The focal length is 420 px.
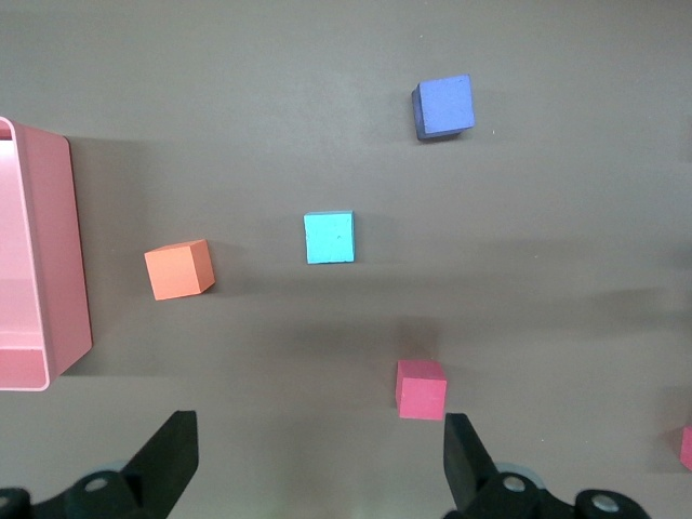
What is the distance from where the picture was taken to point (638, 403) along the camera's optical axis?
619mm

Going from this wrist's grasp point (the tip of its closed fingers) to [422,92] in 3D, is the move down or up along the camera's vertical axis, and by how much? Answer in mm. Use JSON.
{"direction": "up", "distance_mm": 260}

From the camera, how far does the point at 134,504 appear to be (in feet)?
0.315

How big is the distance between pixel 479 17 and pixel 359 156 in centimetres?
22.5

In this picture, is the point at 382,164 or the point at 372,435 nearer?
the point at 382,164

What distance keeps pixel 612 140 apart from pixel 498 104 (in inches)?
6.24

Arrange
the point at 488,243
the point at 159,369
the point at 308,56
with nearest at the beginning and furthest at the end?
the point at 308,56, the point at 488,243, the point at 159,369

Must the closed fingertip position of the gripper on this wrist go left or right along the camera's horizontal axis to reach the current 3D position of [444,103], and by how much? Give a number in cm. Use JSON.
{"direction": "right", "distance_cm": 12.1}

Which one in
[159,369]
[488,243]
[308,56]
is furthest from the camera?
[159,369]

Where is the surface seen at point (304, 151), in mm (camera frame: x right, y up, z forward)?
(-59, 148, 552)

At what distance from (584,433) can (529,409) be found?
9.6 cm

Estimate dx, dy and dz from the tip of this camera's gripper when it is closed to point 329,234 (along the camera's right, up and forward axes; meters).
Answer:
(-0.014, 0.099, 0.347)

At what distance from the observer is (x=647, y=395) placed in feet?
2.022

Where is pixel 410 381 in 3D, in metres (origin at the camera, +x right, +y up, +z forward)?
(0.080, -0.154, 0.552)

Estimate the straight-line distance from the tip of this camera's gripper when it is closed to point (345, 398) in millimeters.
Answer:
476

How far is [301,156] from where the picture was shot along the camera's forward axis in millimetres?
553

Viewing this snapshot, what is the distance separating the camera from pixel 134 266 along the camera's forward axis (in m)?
0.584

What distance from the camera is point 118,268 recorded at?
0.584 metres

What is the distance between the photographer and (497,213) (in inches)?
22.25

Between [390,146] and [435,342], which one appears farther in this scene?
[435,342]

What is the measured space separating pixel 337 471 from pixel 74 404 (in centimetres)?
41.3

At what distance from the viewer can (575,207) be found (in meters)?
0.563

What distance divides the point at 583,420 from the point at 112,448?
71.8cm

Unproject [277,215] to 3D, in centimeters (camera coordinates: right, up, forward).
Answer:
(-9.8, 6.6, 56.8)

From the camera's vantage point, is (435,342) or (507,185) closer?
(507,185)

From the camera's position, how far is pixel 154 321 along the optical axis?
59.9 centimetres

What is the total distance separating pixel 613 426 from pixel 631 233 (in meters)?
0.294
